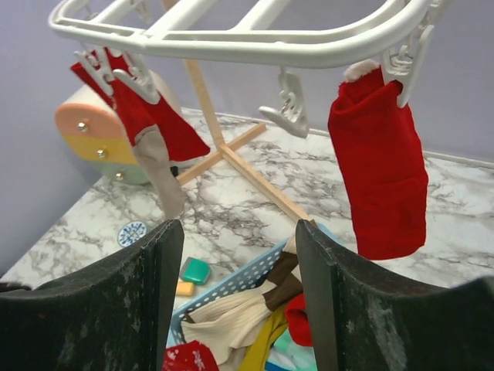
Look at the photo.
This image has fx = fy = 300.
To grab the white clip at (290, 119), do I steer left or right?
In this image, the white clip at (290, 119) sits on the gripper's right.
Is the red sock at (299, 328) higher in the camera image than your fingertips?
No.
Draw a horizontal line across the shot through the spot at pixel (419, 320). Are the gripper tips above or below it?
In the shot, the gripper tips are above the spot at pixel (419, 320).
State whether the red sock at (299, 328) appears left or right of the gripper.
The red sock at (299, 328) is positioned to the gripper's right.
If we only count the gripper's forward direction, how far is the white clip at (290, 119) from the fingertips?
The gripper's remaining advance to be level with the white clip at (290, 119) is 8.4 cm.
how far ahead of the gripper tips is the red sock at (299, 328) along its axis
For the fingertips to be even with the red sock at (299, 328), the arm must advance 4.0 cm.
